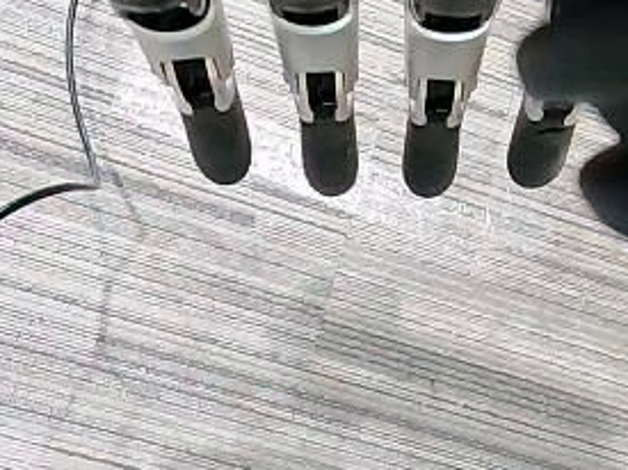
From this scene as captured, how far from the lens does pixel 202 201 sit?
627 mm

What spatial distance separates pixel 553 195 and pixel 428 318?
178mm

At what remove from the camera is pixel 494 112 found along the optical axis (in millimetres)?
673

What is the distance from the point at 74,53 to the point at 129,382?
0.30m

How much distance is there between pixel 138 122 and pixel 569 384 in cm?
45.3

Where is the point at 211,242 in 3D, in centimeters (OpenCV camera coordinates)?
(-8.7, 0.9, 61.6)

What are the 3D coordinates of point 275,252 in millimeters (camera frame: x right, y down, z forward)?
(-33, 16, 617)

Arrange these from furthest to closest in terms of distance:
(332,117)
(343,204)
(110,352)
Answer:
1. (343,204)
2. (110,352)
3. (332,117)

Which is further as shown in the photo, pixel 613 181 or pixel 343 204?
pixel 343 204

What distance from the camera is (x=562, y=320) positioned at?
24.21 inches

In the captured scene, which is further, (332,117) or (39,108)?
(39,108)

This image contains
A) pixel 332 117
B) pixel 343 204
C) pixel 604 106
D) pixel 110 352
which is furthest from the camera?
pixel 343 204

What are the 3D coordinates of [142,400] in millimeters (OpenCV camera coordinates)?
(-138, 137, 575)

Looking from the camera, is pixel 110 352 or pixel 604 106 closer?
pixel 604 106

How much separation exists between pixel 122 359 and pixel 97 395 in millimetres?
34

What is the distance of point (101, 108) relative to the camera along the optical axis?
64.5 cm

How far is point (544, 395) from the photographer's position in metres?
0.59

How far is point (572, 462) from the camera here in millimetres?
578

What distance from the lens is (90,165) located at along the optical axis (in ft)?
2.07

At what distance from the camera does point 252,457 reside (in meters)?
0.57

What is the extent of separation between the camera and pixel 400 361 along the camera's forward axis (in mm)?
595

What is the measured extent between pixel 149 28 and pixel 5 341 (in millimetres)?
509

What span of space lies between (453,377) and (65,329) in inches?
12.92
